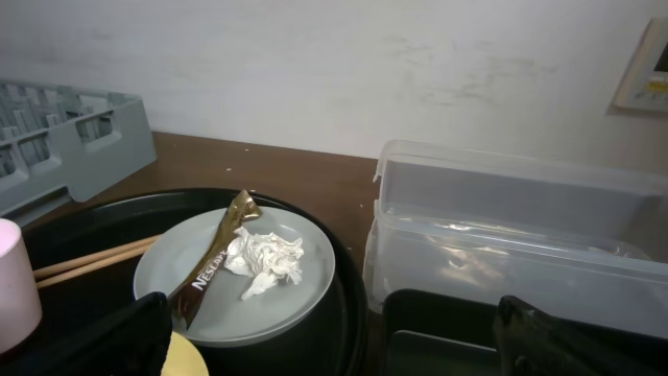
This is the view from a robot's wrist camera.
Question: How much further along its pointing direction must the tool tip go to reach the level of the round tray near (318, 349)? I need it in cm. Roughly is fine.
Answer: Close to 12 cm.

Question: What move in the plane normal to the approach direction makes the tool tip face the plate near (233, 323) head-on? I need it in cm. Roughly is fine.
Answer: Needs 8 cm to the left and 15 cm down to point at the plate near (233, 323).

Question: what in-plane offset gets the end effector aligned with the round tray in the wrist cam view
I need it in cm. Roughly is fine.
Answer: Move the gripper 1 cm to the left and 16 cm down.

